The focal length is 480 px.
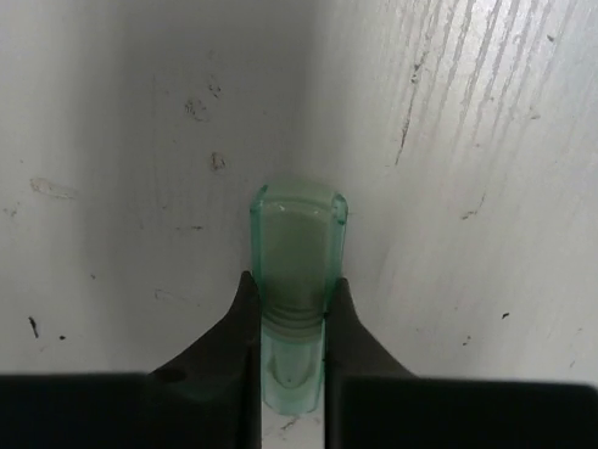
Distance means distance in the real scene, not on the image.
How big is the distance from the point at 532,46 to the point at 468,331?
0.286 ft

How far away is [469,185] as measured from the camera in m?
0.130

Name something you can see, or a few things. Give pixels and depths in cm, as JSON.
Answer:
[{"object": "mint-green marker", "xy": [297, 226], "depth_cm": 13.0}]

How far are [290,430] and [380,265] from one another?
0.265 feet

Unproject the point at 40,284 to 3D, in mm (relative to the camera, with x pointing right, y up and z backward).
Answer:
(-85, -20, -160)

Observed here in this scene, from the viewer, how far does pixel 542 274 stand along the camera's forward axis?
0.140 metres

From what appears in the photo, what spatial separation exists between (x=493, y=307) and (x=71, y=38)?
0.464 feet

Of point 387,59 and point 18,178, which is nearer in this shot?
point 387,59

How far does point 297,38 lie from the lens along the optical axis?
0.117 meters

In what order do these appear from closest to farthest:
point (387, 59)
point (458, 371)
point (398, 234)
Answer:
1. point (387, 59)
2. point (398, 234)
3. point (458, 371)

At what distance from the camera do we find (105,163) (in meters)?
0.137

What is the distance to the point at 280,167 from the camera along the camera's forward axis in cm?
13.3

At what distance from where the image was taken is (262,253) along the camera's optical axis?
0.445 feet

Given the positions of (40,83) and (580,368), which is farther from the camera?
(580,368)

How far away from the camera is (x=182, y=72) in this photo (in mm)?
124

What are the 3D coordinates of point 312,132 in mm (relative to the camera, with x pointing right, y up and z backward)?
(4, 25, -127)

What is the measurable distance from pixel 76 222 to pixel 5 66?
46 mm

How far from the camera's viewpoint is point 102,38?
0.400ft
